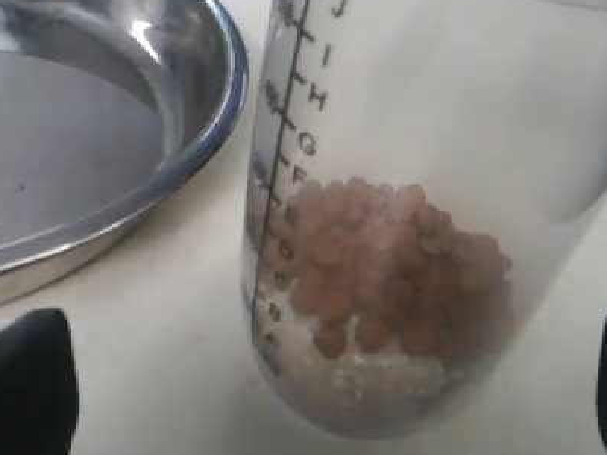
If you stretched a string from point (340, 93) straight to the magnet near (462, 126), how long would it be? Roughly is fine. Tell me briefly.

No magnet in view, so I can't say.

How far away does the bottle near (452, 138) sit from the point where this was shot? Roughly is fine. Tell me briefly.

Depth: 5 in.

What's the camera depth reading for point (358, 317)? Roughly is fine. Tell me briefly.

Somewhere near 7 in.

